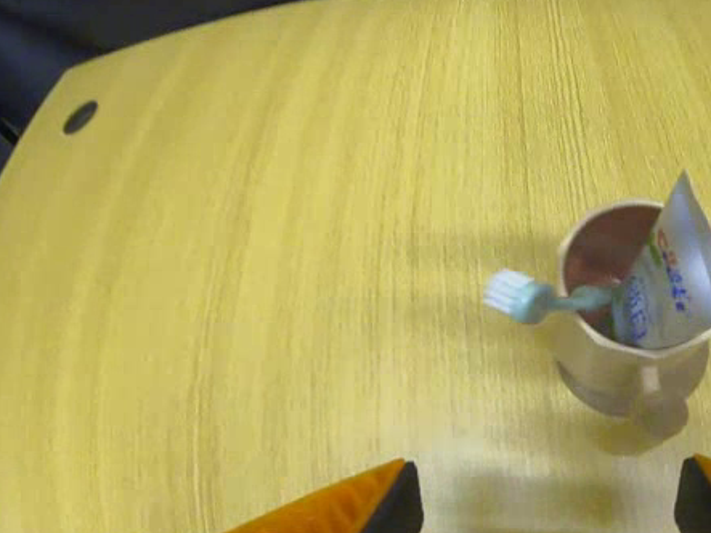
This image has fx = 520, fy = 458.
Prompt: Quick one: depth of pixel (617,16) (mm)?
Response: 343mm.

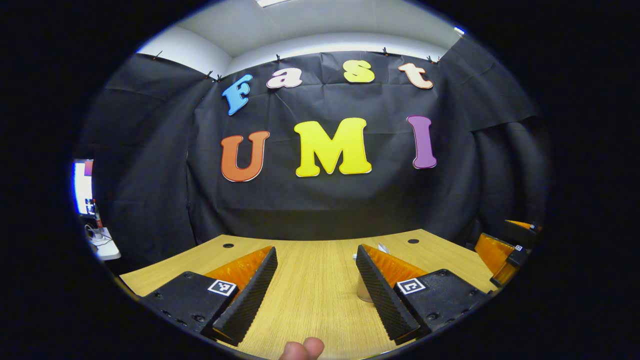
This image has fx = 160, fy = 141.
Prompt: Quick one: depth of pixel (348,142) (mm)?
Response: 435mm.

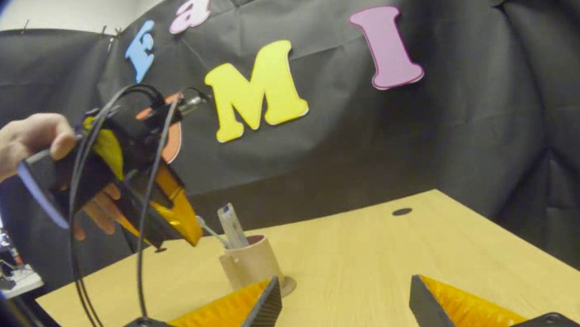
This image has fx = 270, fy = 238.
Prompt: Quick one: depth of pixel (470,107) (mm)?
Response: 583mm.

